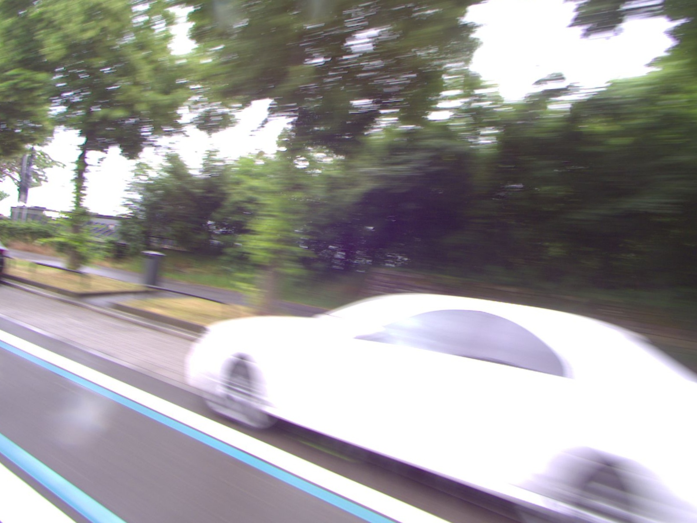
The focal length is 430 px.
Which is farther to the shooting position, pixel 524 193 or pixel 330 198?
pixel 330 198

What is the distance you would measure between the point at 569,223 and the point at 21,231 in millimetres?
27103

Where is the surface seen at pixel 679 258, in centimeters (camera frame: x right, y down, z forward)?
(840, -7, 1122)

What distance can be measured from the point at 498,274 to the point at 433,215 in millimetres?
3682

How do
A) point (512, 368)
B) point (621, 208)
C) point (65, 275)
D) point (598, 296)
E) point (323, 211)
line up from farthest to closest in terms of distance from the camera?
point (323, 211), point (65, 275), point (621, 208), point (598, 296), point (512, 368)

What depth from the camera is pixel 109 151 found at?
1370cm

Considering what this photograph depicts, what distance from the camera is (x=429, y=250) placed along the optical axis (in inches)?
550

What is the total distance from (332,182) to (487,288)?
261 inches

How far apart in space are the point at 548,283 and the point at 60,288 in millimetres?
12807

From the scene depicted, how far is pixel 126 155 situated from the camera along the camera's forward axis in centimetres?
1381

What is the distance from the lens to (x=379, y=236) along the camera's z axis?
16.1 meters

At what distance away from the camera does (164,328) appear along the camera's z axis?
8089mm

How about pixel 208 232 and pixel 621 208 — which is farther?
pixel 208 232

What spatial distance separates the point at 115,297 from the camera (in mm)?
10904

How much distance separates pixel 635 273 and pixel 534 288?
3.13 m

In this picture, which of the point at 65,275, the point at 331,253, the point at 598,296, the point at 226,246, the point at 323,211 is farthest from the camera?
the point at 331,253

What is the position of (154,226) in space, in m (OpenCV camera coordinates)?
(-9.90, -1.71, 21.61)

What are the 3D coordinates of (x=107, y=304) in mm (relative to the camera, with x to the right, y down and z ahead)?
(-5549, 957, 9694)

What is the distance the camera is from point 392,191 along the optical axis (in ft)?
49.0

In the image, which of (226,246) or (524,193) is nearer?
(524,193)

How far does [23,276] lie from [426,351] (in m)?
12.5

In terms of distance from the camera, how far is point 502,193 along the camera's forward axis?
508 inches

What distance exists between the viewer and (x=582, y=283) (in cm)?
1110
